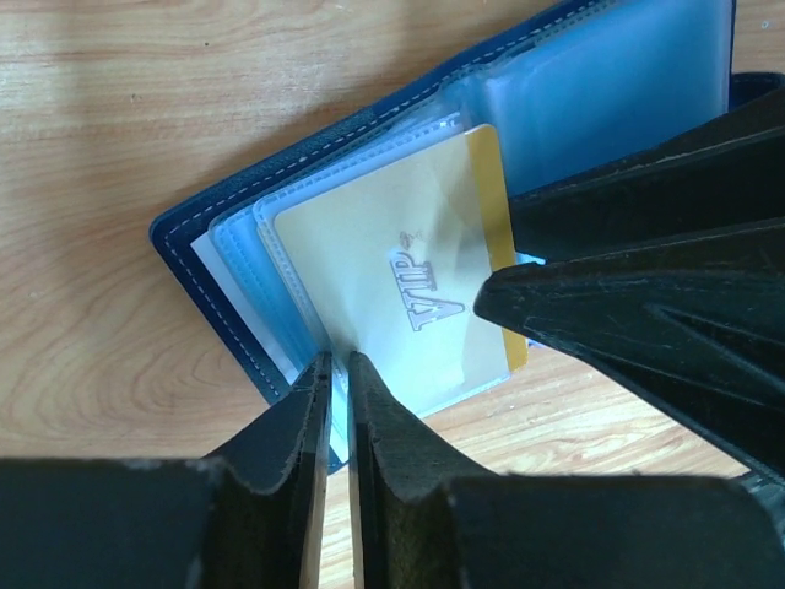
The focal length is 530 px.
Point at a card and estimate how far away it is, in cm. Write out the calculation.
Position in the image: (395, 242)
Endpoints: (322, 327), (512, 244)
Size in pixels = √((512 - 322)² + (327 - 244)²) = 207 px
Real size ≈ 5.4 cm
Distance = focal length · real size / size in pixels = 530 · 5.4 / 207 = 13.8 cm
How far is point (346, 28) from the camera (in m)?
0.119
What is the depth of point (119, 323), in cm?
12.8
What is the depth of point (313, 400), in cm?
10.5
